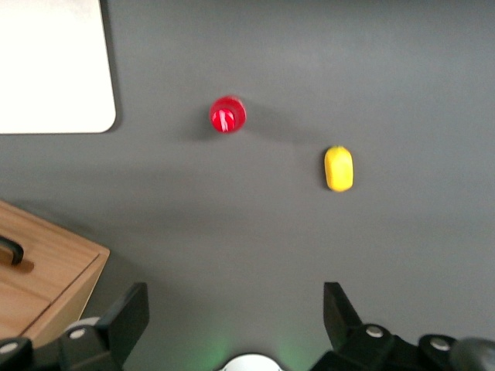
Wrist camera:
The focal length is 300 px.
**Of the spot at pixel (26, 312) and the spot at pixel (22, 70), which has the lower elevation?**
spot at pixel (22, 70)

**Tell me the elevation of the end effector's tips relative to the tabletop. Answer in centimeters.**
40.2

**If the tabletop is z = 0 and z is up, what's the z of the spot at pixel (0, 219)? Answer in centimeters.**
5.0

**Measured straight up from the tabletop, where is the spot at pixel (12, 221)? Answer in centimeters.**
4.2

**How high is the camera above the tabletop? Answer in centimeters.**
53.2

